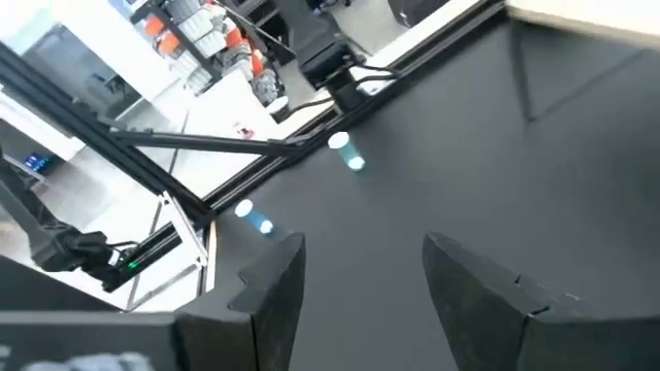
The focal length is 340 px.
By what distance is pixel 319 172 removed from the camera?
553 mm

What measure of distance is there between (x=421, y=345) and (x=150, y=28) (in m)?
2.578

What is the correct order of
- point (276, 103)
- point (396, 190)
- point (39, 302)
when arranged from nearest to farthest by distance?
1. point (396, 190)
2. point (39, 302)
3. point (276, 103)

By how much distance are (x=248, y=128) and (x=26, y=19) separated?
4358 millimetres

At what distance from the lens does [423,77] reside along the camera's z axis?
22.26 inches

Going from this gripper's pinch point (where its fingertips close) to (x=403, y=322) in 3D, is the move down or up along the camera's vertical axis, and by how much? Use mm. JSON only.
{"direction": "down", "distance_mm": 111}

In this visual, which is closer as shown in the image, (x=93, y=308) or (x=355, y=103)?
(x=355, y=103)

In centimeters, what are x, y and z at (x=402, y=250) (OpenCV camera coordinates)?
(7.9, 7.1, 37.1)

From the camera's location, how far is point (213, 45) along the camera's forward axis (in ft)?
7.635

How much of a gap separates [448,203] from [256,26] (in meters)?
3.997

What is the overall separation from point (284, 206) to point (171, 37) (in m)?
2.191

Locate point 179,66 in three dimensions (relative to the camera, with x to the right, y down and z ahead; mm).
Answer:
(-1074, -855, 2334)

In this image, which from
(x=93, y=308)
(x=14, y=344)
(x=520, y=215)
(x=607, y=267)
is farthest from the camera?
(x=93, y=308)

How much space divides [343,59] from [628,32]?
372 millimetres

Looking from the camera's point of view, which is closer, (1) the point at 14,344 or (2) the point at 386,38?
(1) the point at 14,344

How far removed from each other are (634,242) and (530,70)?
0.271 m

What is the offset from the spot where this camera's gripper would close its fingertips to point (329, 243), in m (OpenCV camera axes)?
(-0.014, 0.055, 0.329)

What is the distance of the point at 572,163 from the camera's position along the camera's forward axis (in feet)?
1.075

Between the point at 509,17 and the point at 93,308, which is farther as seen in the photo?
the point at 93,308

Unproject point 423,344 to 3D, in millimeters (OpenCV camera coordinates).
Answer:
(81, 141, 296)

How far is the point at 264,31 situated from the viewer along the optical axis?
12.544 feet

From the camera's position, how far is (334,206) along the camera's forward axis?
478 mm

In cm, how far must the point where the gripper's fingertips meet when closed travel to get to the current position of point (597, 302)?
24.4

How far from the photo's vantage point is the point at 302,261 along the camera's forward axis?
9.6 centimetres

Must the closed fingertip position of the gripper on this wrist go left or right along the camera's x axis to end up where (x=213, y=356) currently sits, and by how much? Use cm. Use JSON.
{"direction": "left", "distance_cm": 2.6}

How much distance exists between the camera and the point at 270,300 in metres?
0.066

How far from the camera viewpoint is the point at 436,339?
0.960ft
